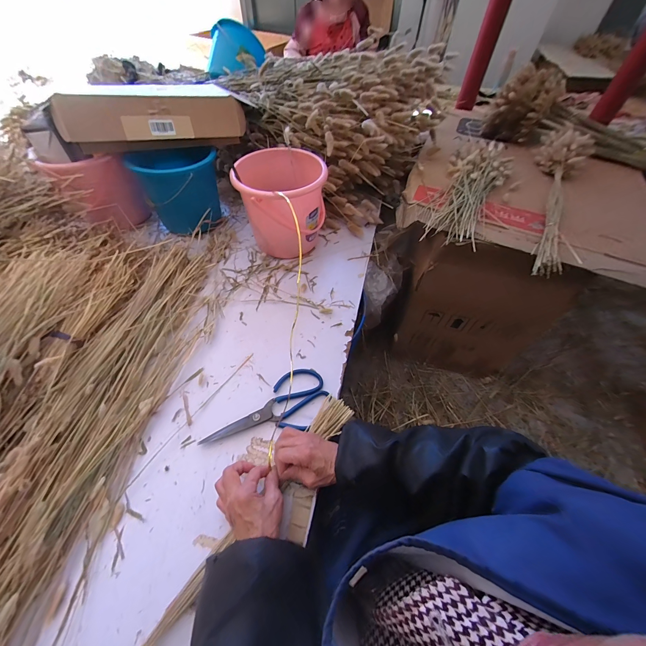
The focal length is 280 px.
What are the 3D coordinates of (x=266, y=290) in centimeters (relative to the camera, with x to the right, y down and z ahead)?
(-13.4, -7.6, 66.4)

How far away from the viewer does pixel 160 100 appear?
612 mm

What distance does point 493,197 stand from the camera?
2.238ft

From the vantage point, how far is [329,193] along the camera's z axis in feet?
2.547

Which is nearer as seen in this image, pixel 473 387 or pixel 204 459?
pixel 204 459

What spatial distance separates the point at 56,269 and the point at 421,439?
2.280ft

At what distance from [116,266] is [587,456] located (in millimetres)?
1405

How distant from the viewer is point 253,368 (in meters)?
0.549

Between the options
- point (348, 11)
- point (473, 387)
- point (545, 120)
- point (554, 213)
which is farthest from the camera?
point (348, 11)

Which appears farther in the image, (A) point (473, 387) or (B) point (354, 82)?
(A) point (473, 387)

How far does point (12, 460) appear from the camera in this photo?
39.8cm

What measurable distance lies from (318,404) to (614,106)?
3.594 ft

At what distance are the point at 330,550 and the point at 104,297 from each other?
62.9cm

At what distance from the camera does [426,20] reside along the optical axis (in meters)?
1.475

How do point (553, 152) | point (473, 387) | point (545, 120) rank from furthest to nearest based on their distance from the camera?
1. point (473, 387)
2. point (545, 120)
3. point (553, 152)

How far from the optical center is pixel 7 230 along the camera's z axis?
0.550 metres

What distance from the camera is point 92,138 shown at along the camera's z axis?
0.594 metres

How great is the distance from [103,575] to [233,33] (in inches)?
55.30

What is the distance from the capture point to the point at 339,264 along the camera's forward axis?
73.0 cm

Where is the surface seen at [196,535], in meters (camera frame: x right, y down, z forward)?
(-0.176, 0.297, 0.393)

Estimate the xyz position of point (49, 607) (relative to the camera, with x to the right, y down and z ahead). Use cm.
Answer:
(-33.9, 35.2, 34.9)

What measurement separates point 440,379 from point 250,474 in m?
0.818

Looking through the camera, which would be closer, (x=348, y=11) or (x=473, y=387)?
(x=473, y=387)
